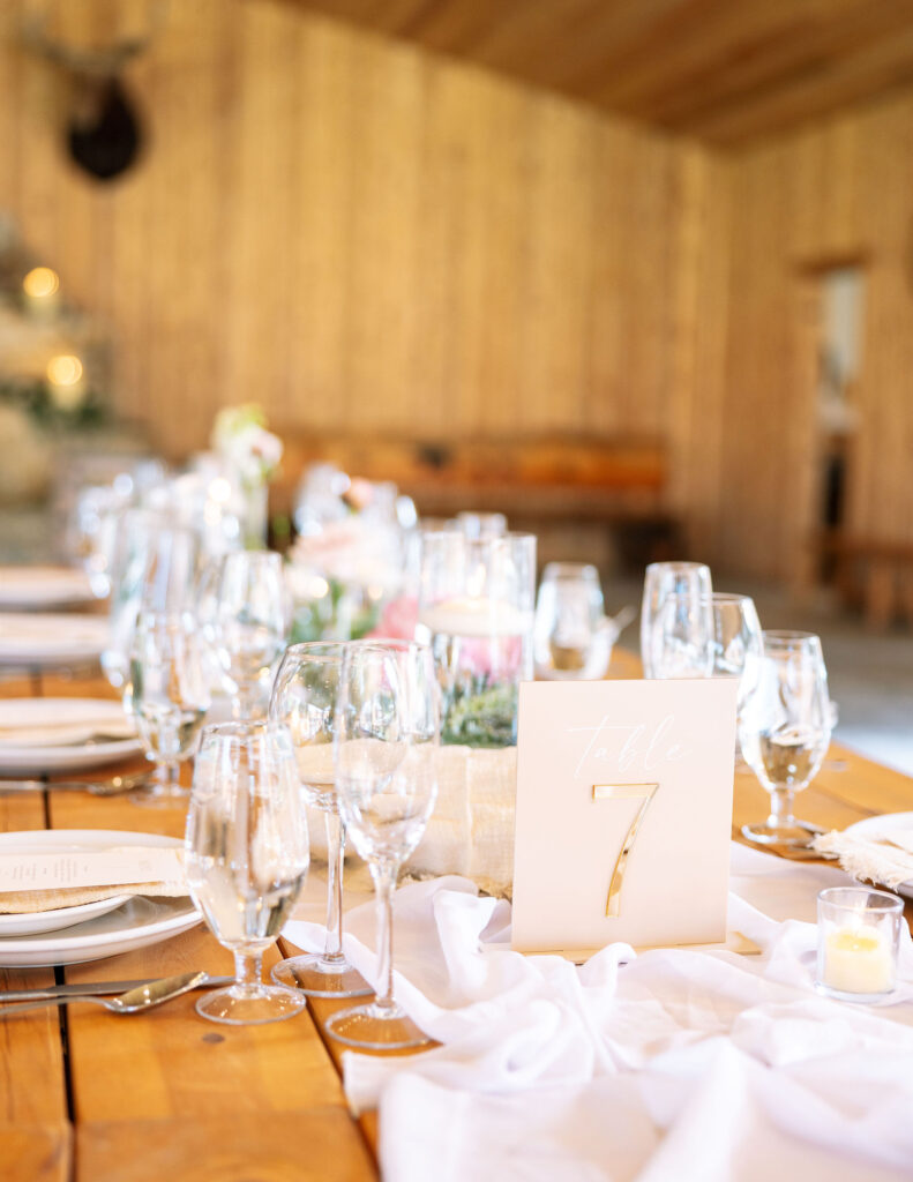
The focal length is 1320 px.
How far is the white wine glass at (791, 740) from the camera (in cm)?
110.5
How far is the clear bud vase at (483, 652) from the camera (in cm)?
129.3
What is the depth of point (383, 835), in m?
0.739
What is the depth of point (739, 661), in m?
1.198
